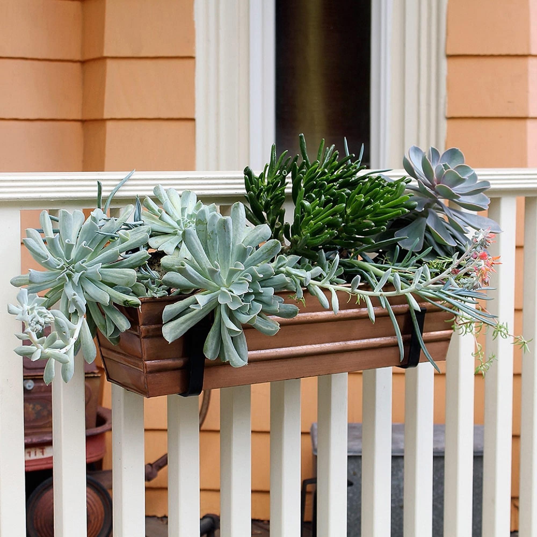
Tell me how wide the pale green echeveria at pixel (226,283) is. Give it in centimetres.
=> 19.4 cm
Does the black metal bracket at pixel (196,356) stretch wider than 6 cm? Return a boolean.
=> false
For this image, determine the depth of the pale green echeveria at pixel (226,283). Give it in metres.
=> 1.627 m
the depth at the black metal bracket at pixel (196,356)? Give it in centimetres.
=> 173.2 cm
